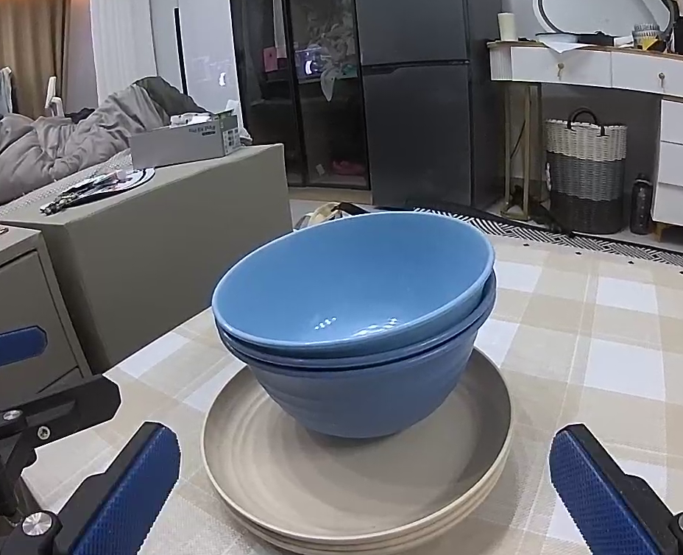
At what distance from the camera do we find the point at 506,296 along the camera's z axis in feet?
1.52

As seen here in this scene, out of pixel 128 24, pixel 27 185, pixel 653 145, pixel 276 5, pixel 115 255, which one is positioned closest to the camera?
pixel 115 255

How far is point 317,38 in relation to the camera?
198.5 centimetres

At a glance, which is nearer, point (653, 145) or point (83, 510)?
point (83, 510)

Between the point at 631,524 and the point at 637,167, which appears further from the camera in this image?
the point at 637,167

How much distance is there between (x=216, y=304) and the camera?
0.816ft

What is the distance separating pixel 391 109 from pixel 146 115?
1.06 meters

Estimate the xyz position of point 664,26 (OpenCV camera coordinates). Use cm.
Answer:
(138.9, -113.5, 135.9)

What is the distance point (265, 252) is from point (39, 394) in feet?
0.64

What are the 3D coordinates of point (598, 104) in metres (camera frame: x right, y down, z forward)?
(1.112, -0.775, 1.637)

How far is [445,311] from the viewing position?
19.6 centimetres

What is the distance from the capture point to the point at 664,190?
1345 mm

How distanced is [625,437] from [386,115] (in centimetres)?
179.6

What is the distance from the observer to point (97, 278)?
50.0 cm

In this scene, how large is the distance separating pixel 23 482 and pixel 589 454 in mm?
377

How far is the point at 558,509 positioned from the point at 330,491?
136mm

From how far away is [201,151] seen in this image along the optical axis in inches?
28.47

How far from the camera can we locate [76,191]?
2.037 ft

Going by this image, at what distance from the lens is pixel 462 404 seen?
0.29 meters

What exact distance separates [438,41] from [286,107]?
0.92 m

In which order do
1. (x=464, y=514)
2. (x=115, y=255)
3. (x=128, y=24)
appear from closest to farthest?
(x=464, y=514)
(x=115, y=255)
(x=128, y=24)

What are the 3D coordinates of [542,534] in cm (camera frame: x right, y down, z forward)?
(11.2, 14.3, 20.4)

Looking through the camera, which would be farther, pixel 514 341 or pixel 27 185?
pixel 27 185
